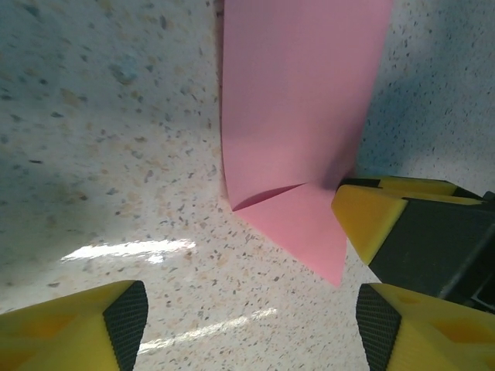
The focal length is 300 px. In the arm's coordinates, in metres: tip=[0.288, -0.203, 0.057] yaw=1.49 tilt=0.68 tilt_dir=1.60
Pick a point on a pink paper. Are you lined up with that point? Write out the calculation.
Pink paper: at (302, 58)
Where the gripper would land, going straight down: (182, 231)
Error right in the image ≈ 0.065 m
Error up in the image ≈ 0.067 m
Image right, in the arm's axes = (cos(yaw), sin(yaw)) = (cos(1.49), sin(1.49)) = (0.081, 0.997)
Image up, in the arm's axes = (-sin(yaw), cos(yaw)) = (-0.997, 0.081)
Move = error right * image right + error up * image up = 0.065 * (0.081, 0.997) + 0.067 * (-0.997, 0.081) = (-0.062, 0.070) m
Target = tip + move = (0.288, -0.203) + (-0.062, 0.070) = (0.226, -0.133) m
Distance to move = sqrt((-0.062)^2 + 0.070^2) = 0.094 m
Lined up (within 0.02 m)? 0.094 >= 0.02, so no
